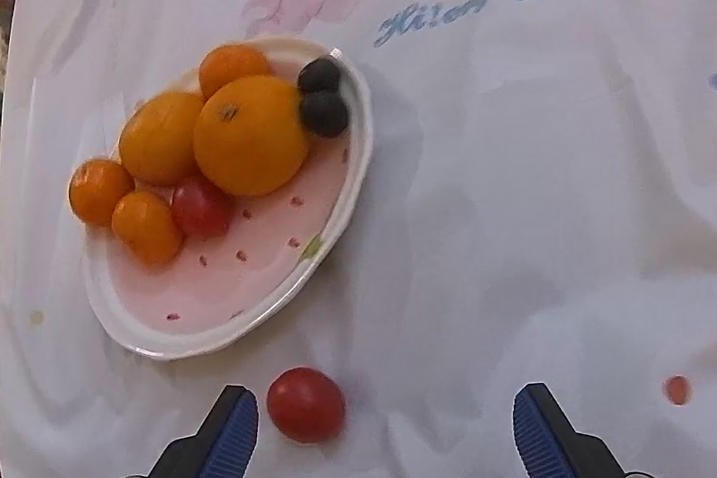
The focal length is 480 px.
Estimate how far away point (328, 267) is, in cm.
21.4
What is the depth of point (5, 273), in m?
0.298
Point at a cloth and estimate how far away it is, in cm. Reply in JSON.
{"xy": [698, 118], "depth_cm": 16.2}
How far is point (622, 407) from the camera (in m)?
0.144
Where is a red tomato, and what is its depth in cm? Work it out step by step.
Position in the image: (303, 400)
Endpoints: (305, 367), (305, 443)
Apparent size = 443 - 367 = 76 px
Physical size ≈ 3.1 cm
Distance from the camera = focal length × physical size / apparent size = 480 × 3.1 / 76 = 19.6 cm
